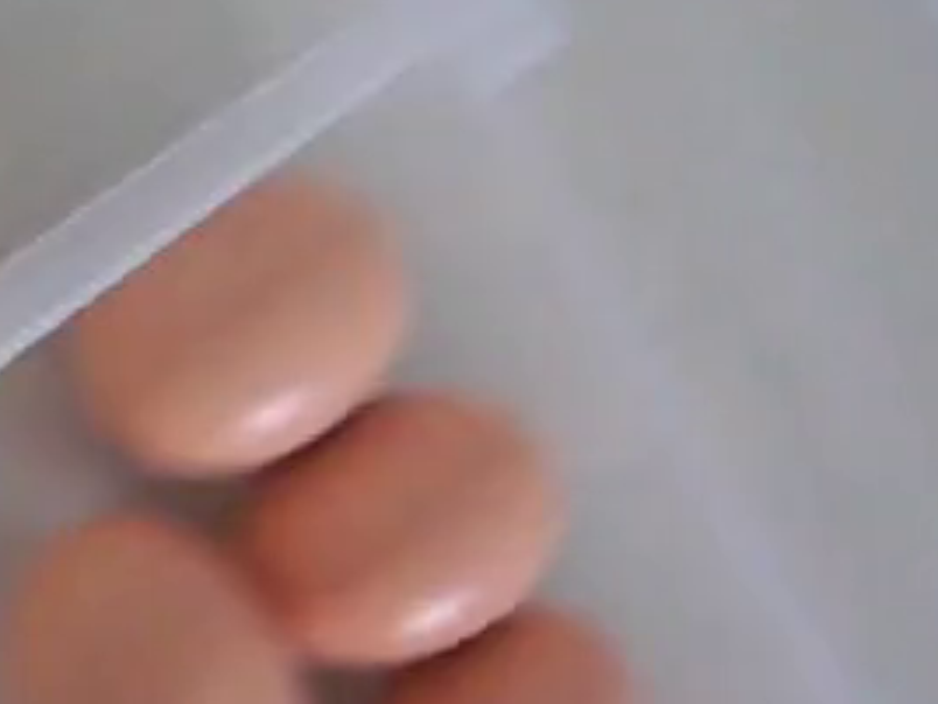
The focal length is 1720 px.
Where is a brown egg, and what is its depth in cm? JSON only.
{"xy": [264, 323], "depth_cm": 24.8}
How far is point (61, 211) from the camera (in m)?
0.276
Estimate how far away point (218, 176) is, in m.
0.290
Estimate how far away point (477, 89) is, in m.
0.327
